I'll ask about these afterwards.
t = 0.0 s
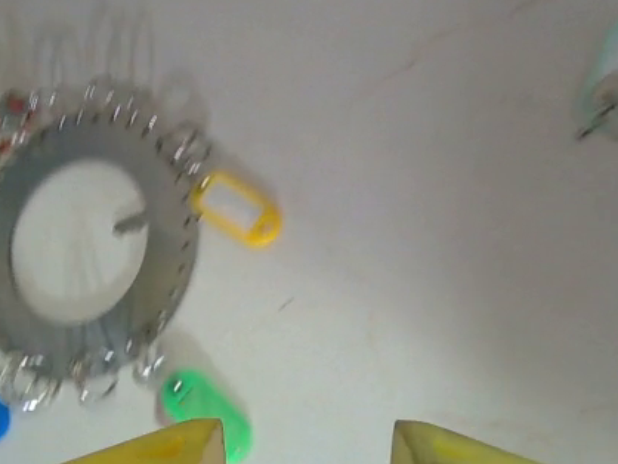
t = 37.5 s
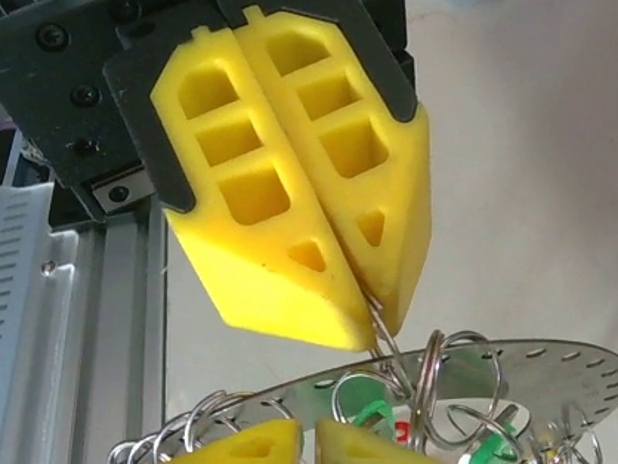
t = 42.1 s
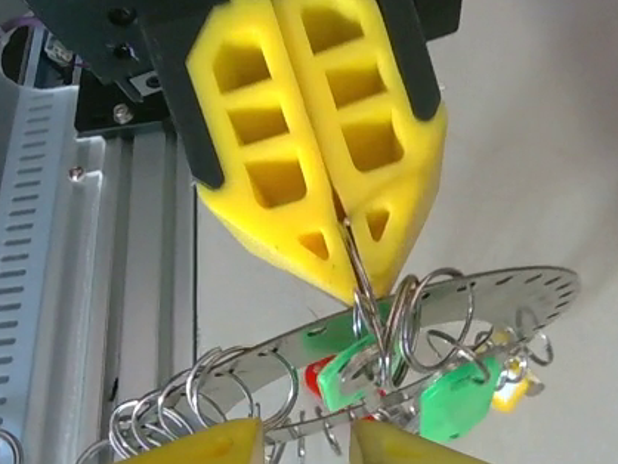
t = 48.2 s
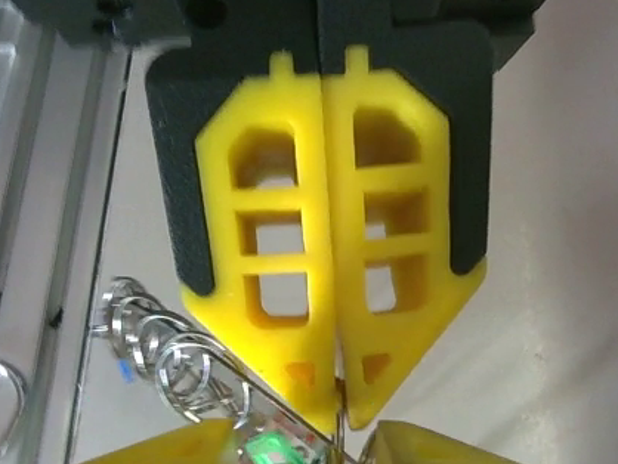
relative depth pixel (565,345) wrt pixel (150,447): 8.9 inches
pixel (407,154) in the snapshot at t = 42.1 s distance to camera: 4.4 inches
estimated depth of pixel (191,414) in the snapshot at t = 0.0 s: 10.1 inches
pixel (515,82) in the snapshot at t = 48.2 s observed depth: 14.2 inches
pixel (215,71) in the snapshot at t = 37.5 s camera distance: 4.3 inches
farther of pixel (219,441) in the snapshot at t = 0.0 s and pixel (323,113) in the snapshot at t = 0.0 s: pixel (323,113) in the snapshot at t = 0.0 s
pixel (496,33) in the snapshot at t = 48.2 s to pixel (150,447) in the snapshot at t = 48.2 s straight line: 4.3 inches
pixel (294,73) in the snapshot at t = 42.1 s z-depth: 4.4 inches
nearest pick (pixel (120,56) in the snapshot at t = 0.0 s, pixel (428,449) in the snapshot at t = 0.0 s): pixel (428,449) in the snapshot at t = 0.0 s
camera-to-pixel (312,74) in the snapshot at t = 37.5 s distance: 4.3 inches
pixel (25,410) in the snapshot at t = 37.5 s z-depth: 12.5 inches
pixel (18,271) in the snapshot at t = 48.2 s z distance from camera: 11.0 inches
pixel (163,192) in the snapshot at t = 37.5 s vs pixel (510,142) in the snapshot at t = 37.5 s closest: pixel (163,192) in the snapshot at t = 37.5 s
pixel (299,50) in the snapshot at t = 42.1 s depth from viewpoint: 4.4 inches
